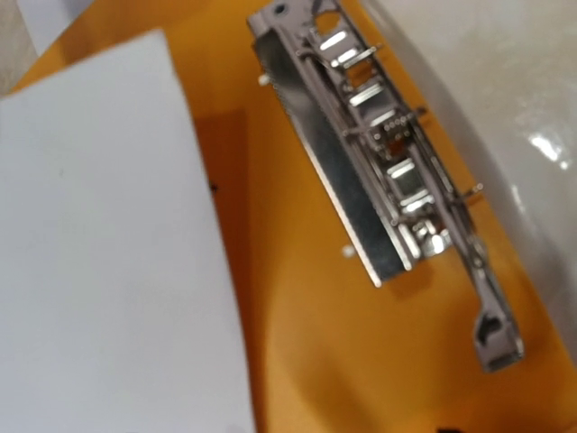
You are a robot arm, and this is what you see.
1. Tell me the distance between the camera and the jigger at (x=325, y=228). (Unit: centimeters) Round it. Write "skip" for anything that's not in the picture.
skip
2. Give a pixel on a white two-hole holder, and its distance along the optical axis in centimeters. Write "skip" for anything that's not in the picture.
skip
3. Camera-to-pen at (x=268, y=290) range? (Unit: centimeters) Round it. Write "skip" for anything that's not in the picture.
skip
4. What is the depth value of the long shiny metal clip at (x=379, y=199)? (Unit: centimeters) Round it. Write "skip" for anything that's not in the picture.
9 centimeters
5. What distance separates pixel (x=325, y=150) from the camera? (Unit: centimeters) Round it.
10 centimeters
